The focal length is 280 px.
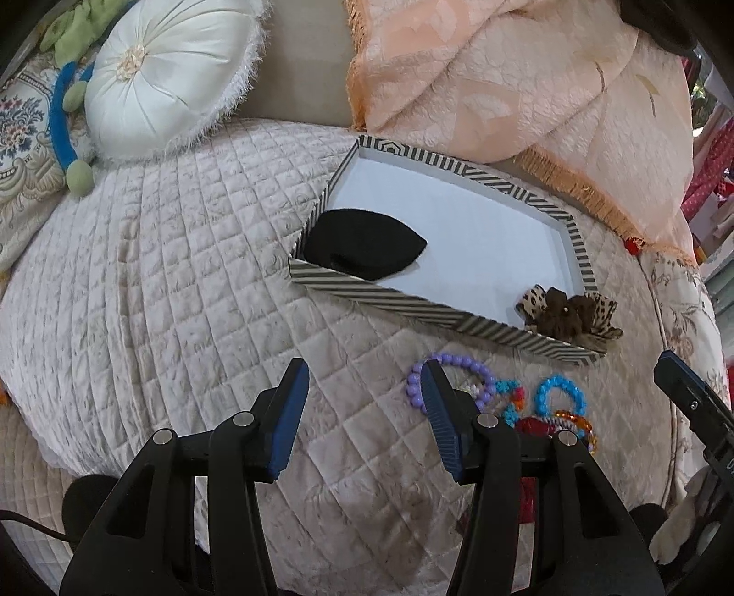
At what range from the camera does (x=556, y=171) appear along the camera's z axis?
0.36m

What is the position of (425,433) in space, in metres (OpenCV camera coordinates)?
(0.046, 0.099, 0.192)

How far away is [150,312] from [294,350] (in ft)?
0.48

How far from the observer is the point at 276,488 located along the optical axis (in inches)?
6.19

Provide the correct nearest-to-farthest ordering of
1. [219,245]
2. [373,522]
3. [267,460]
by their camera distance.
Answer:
[267,460]
[373,522]
[219,245]

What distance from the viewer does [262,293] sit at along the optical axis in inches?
9.29

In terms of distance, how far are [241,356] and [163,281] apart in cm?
12.1

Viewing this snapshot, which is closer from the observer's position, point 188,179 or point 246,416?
point 246,416

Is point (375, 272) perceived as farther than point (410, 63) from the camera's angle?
No

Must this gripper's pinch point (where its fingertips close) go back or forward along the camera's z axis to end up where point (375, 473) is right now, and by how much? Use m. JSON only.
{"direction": "forward", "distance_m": 0.042}

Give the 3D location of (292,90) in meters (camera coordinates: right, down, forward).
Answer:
(-0.127, -0.380, 0.395)

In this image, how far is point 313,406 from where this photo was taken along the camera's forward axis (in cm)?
19.2

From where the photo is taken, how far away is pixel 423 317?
23.2cm

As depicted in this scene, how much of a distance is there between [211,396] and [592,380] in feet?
1.24

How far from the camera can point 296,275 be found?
23.1 cm

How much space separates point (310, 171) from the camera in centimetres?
33.2

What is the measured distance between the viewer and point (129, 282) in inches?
8.53

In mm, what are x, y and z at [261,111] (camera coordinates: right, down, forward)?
(-198, -366, 433)

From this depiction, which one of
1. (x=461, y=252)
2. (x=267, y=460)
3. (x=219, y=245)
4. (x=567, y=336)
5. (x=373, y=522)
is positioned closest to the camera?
(x=267, y=460)

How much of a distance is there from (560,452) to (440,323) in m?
0.18

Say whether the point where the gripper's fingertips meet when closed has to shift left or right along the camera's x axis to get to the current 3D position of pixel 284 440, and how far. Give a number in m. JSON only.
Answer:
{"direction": "left", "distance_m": 0.024}

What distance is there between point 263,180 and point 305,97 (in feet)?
0.77

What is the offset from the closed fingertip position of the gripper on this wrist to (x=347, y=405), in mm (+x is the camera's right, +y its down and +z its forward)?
(-12, 42, 66)

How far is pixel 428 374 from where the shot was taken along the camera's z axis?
0.11 metres

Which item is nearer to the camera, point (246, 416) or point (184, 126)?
point (246, 416)

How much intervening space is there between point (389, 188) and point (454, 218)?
0.09 m

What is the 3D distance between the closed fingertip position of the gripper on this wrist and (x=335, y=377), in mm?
83
